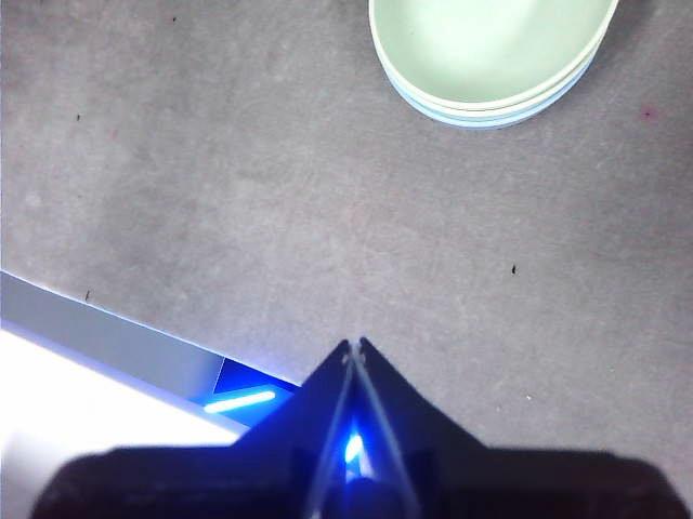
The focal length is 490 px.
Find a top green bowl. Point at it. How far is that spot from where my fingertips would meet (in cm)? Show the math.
Where the fingertips would meet: pixel (354, 351), depth ~ 13.4 cm
Top green bowl: pixel (466, 54), depth ~ 35.0 cm
Forward = object depth - fingertip depth = 35.0 - 13.4 = 21.6 cm
Right of the fingertips ~ 7.9 cm
Down from the fingertips ~ -17.1 cm
Distance = sqrt(forward**2 + right**2 + down**2) = sqrt(21.6**2 + 7.9**2 + (-17.1)**2) = 28.7 cm
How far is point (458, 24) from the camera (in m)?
0.355
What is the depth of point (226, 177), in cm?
39.5
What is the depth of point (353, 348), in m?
0.124
